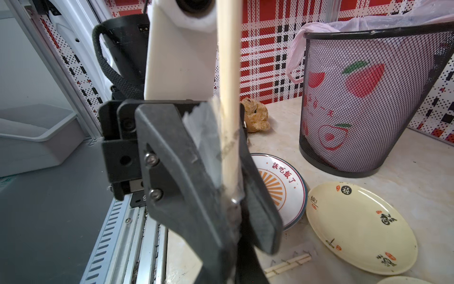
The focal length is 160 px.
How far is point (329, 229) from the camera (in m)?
0.278
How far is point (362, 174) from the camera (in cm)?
36.0
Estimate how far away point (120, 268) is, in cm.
26.3
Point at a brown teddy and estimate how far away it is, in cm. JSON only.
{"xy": [256, 117], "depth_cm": 51.2}
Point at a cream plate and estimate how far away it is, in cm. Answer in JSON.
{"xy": [357, 224], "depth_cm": 28.1}
